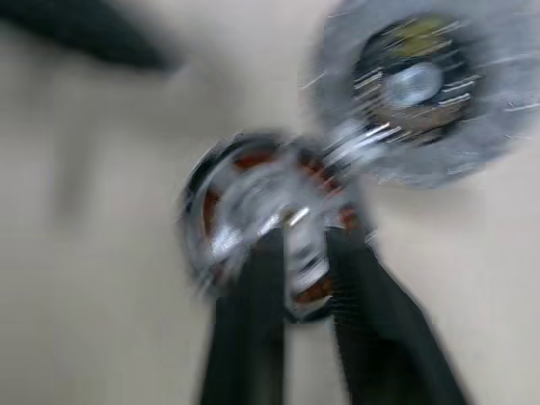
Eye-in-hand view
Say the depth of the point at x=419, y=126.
It's roughly 15.2 centimeters from the lens.
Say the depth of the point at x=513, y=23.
It's roughly 12.2 centimeters from the lens.
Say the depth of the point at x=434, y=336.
It's roughly 6.3 centimeters from the lens.
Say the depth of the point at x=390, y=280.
It's roughly 7.0 centimeters from the lens.
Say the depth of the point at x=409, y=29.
It's roughly 13.7 centimeters from the lens.
